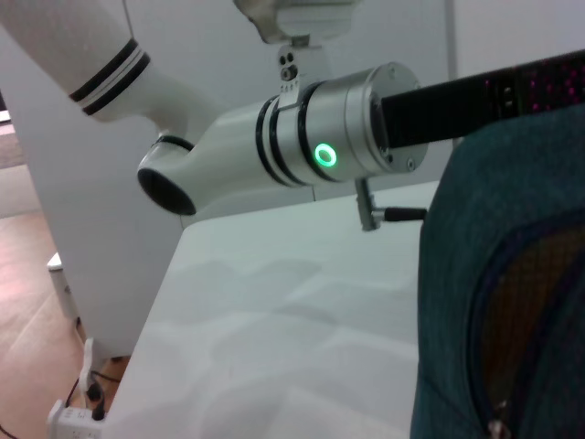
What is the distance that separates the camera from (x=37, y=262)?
223.7 centimetres

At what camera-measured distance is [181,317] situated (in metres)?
0.49

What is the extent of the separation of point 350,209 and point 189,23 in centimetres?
69.0

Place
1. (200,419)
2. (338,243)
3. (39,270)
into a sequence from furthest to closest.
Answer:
(39,270), (338,243), (200,419)

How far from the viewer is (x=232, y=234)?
678 mm

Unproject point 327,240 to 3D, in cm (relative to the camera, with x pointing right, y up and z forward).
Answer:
(3.3, -2.2, 62.0)

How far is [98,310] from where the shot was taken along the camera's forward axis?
1491mm

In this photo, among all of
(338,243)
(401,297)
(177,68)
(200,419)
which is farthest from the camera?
(177,68)

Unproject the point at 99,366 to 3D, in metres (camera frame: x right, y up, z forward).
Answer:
(-0.542, -0.393, 1.516)

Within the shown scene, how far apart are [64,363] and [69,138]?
654mm

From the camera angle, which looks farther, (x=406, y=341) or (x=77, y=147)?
(x=77, y=147)

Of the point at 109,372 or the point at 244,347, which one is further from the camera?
the point at 109,372

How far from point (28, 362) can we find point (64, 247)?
15.76 inches

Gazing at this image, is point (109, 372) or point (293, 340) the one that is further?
point (109, 372)

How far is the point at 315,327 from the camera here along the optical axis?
1.459 ft

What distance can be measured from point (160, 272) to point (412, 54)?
81.9 cm

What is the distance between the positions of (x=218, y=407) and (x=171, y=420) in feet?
0.10

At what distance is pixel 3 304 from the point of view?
1925 millimetres

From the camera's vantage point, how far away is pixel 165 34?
1187mm

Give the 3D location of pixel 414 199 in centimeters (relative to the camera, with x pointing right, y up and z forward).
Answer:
(14.8, 2.8, 70.8)

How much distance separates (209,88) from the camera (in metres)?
1.26

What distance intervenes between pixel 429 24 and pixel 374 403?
1.04 metres

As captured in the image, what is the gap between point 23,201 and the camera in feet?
7.58
